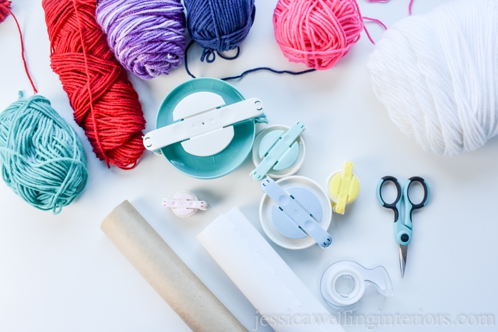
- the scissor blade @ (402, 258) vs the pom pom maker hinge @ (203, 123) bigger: The pom pom maker hinge
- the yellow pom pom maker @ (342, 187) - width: 1.6 inches
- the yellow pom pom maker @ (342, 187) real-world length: 2.5 inches
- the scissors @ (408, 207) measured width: 2.1 inches
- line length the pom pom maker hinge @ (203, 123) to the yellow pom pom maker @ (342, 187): 7.2 inches
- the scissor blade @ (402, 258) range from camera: 28.7 inches
